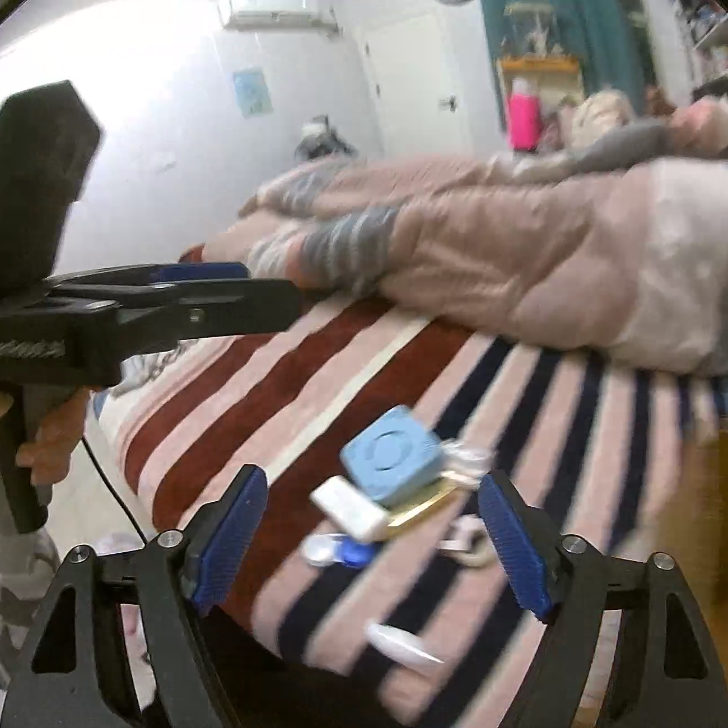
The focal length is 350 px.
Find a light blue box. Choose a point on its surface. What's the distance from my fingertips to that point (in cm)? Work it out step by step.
Where the fingertips would meet: at (372, 477), depth ~ 12.9 cm
Light blue box: at (392, 458), depth ~ 30.7 cm
Forward = object depth - fingertip depth = 30.7 - 12.9 = 17.8 cm
Right of the fingertips ~ 2.0 cm
Down from the fingertips ~ 3.3 cm
Total distance = sqrt(forward**2 + right**2 + down**2) = sqrt(17.8**2 + 2.0**2 + 3.3**2) = 18.2 cm
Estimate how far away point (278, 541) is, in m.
0.295
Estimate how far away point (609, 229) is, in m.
0.300
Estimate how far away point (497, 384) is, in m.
0.400
